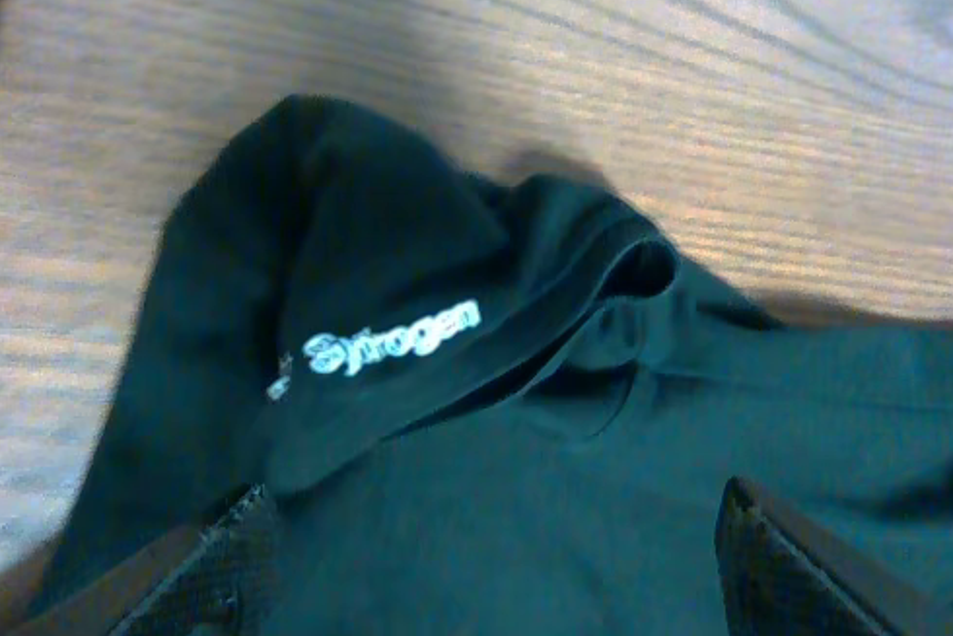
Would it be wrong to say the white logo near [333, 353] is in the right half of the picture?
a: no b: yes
b
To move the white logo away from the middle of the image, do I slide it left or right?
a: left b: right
a
